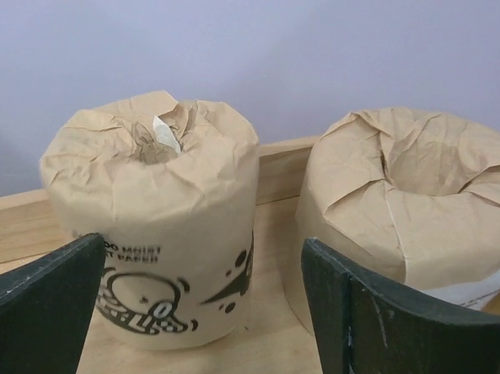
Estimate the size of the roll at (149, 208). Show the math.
True span ≈ 14.0 cm
Opposite edges: (149, 93), (149, 349)
Span in the image = 349 - 93 = 256 px
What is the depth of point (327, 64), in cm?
40.3
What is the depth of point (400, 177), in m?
0.182
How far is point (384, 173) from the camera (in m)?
0.173
